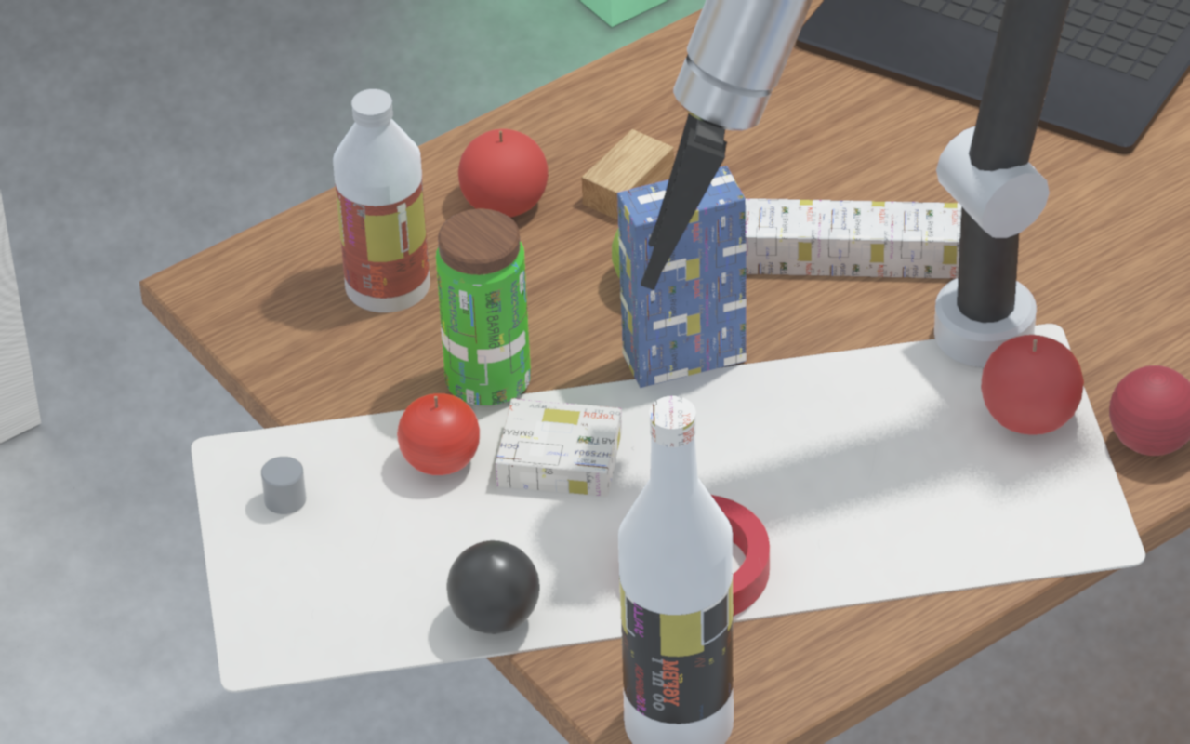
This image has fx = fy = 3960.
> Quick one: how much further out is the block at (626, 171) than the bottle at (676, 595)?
The block at (626, 171) is farther by 0.52 metres.
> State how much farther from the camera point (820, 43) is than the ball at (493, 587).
Just about 0.50 metres.
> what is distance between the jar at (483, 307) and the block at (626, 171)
approx 0.27 metres
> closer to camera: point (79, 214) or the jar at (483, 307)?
Looks like the jar at (483, 307).
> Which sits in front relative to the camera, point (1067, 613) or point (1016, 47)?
Point (1016, 47) is closer to the camera.
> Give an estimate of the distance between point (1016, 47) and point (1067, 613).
Around 1.04 metres.
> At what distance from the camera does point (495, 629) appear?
2.80 metres.
